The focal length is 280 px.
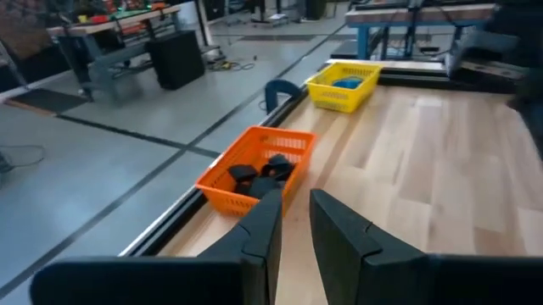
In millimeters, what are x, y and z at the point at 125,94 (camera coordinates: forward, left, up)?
(3452, 1872, 764)

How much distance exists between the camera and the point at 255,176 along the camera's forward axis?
377 mm

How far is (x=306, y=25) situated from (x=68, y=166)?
4.81 metres

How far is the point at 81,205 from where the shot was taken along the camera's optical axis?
69.54 inches

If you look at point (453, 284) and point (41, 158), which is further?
point (41, 158)

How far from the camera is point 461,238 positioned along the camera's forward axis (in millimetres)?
294

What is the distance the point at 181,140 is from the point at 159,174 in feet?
1.52

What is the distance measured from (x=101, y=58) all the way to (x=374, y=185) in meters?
3.43

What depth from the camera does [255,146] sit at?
0.44 metres

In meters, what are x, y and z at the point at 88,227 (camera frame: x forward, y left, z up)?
(1.592, 1.080, -0.426)

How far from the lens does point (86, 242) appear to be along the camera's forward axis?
149.4cm

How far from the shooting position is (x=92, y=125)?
278.8 cm

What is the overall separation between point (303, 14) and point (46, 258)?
18.827 feet

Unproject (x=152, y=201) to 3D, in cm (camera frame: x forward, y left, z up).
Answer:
(171.7, 75.8, -29.2)

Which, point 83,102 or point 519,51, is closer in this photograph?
point 519,51

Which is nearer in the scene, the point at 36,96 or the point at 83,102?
the point at 83,102

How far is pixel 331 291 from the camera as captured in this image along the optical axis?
7.9cm

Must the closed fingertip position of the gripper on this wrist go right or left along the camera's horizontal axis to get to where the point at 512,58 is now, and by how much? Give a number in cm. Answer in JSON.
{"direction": "right", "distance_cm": 18.6}

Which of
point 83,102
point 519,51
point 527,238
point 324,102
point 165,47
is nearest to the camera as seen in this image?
point 519,51

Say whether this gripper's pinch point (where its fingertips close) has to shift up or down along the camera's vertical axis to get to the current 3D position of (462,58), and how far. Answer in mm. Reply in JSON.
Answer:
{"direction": "up", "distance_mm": 102}

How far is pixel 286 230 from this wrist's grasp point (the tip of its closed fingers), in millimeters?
233

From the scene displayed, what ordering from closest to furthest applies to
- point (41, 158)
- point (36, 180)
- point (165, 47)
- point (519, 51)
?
point (519, 51), point (36, 180), point (41, 158), point (165, 47)

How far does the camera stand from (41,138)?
2.65 metres

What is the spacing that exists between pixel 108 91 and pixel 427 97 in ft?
11.21

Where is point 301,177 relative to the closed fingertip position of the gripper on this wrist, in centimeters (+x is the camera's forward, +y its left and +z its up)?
(27.0, -2.9, -1.2)

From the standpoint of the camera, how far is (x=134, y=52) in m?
3.22

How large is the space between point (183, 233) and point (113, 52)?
11.167ft
